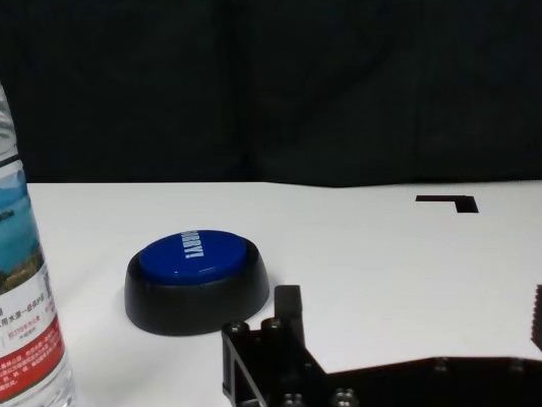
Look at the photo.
Would you say the surface at (214, 356) or the surface at (204, 157) is farther from the camera? surface at (204, 157)
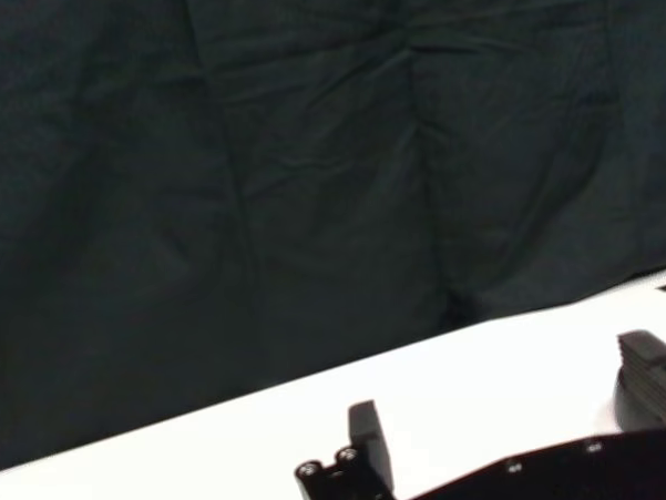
Would you say the surface at (603, 269) or the surface at (522, 374) is farther from the camera? surface at (603, 269)
